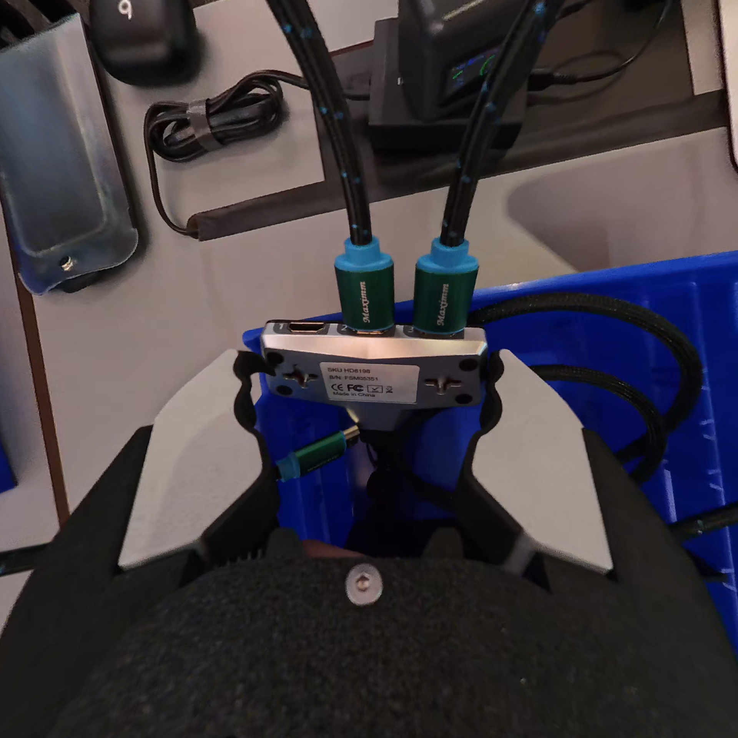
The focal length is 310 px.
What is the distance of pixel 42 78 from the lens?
0.24 meters

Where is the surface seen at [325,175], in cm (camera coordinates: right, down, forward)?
(-3.3, -14.8, 23.7)

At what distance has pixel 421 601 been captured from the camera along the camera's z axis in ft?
0.15

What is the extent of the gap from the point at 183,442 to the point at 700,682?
0.337 feet

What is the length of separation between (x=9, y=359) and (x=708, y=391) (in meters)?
0.51

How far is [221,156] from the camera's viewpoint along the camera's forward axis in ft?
0.81

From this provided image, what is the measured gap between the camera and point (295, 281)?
0.24 metres

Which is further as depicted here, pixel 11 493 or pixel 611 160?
pixel 11 493

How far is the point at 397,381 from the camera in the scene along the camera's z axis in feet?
0.42

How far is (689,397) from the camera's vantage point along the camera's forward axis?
0.14 meters

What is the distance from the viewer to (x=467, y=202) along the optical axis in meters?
0.09

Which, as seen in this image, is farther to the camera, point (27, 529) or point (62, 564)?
point (27, 529)

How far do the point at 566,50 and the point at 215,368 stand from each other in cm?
31.1

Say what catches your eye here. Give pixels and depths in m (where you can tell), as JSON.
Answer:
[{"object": "blue bin", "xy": [598, 319]}, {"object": "grey pouch", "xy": [59, 160], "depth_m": 0.244}, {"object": "silver HDMI switch", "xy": [374, 380], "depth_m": 0.128}, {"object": "bundled black cable", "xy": [215, 120]}]

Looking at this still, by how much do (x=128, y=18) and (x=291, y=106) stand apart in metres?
0.12

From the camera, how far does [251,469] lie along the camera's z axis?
7.2cm

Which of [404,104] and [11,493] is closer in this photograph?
[404,104]

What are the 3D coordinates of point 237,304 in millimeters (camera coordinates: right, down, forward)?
(-106, -52, 249)
